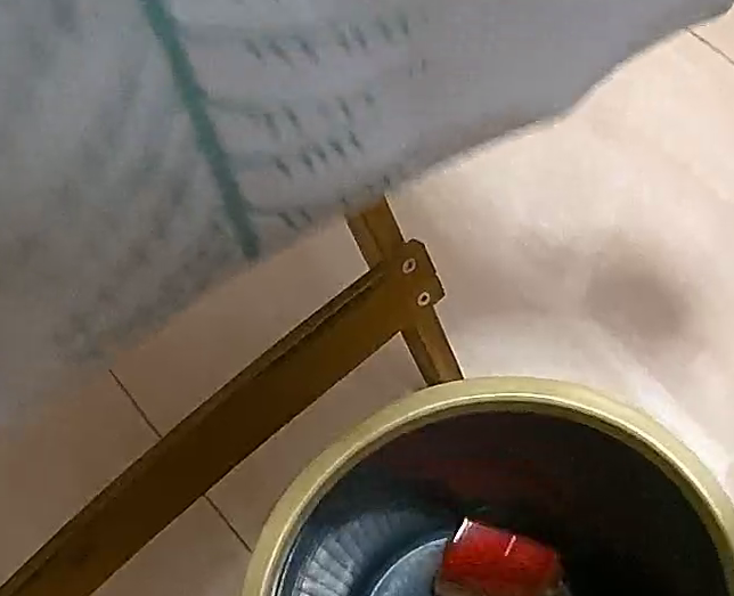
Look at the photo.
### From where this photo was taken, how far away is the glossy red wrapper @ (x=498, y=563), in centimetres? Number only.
44.4

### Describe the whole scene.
The view looks down at a pale tiled floor, with a round open bin that has a yellowish rim and a shiny red item inside. Beside it is a brown frame with two round fasteners at its joint. A whitish sheet with a green pattern hangs across the top of the view.

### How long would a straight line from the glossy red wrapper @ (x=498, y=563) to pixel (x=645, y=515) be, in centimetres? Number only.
13.9

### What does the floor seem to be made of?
Light-coloured tiles

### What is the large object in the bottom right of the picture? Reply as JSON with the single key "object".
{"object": "round open bin"}

